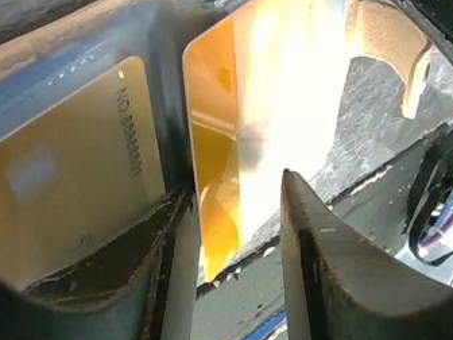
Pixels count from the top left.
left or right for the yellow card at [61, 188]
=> left
